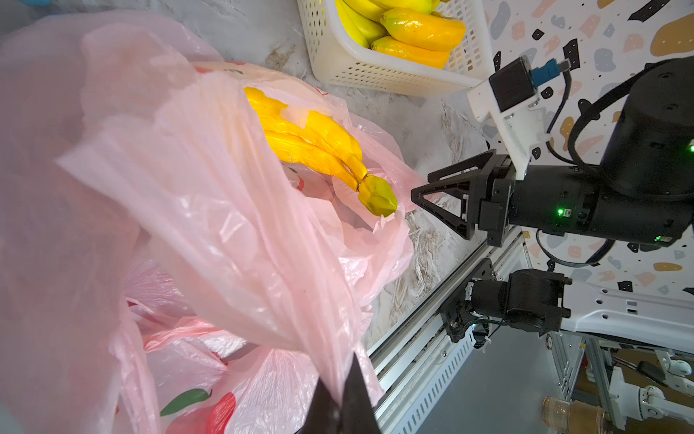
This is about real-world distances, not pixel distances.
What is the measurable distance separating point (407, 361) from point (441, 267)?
0.554 ft

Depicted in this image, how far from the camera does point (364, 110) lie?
15.19 inches

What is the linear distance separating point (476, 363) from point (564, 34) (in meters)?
0.645

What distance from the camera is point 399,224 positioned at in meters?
0.240

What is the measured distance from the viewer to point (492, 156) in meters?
0.274

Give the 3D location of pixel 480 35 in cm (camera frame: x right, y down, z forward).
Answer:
(23.9, -31.0, 42.2)

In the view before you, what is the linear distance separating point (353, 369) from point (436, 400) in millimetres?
429

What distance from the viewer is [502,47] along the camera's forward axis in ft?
1.863

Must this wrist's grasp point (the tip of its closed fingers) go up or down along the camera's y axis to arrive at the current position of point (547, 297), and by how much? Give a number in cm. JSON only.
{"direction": "down", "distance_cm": 5.2}

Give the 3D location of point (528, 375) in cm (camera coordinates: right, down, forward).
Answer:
(46.9, 35.3, 61.1)

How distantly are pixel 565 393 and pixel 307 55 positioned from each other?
1079mm

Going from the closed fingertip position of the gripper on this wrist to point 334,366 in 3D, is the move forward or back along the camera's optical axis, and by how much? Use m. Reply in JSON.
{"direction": "back", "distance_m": 0.019}

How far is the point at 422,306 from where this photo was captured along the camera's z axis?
417 mm

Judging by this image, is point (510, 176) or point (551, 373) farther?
point (551, 373)

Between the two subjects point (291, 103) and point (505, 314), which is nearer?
point (291, 103)

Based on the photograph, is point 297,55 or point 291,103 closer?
point 291,103

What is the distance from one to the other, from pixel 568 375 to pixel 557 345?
0.381 feet

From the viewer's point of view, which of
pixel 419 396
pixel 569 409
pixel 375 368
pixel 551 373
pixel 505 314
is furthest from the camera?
pixel 551 373

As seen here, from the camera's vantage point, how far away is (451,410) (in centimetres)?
42.8

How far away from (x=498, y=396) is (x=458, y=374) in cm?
16.4

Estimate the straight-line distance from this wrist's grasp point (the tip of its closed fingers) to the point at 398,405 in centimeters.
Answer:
34.3

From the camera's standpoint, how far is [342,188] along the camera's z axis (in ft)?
0.928

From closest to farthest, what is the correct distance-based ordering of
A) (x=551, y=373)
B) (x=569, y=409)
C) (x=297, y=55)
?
1. (x=297, y=55)
2. (x=569, y=409)
3. (x=551, y=373)

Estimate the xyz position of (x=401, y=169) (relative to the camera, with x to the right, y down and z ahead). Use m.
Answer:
(0.076, -0.067, 0.314)

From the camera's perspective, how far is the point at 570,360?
78.6 centimetres

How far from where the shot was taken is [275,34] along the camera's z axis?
0.311 metres

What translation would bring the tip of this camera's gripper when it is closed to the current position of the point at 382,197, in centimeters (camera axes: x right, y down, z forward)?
(3.9, -7.6, 14.7)
